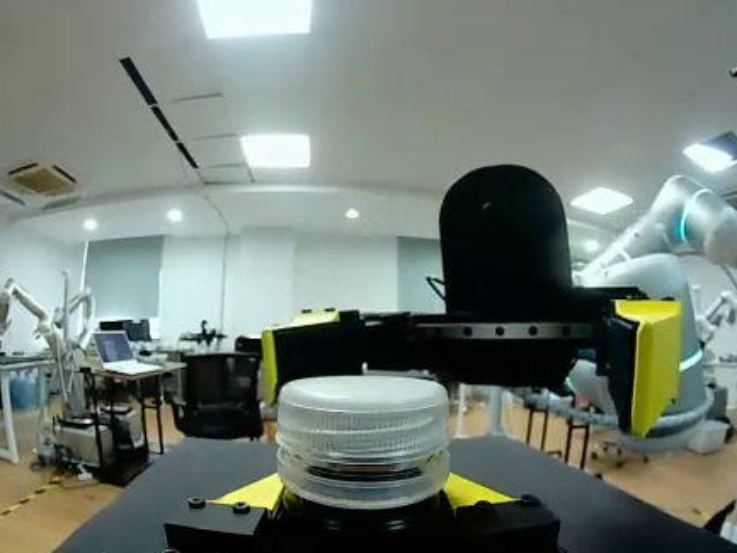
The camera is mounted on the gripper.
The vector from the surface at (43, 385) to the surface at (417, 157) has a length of fourteen feet.
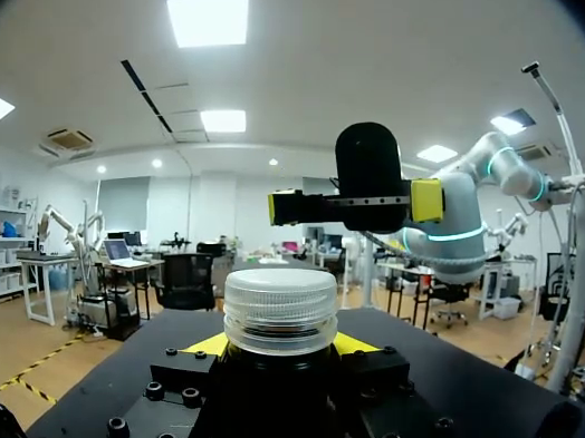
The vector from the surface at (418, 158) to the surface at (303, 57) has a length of ten feet.
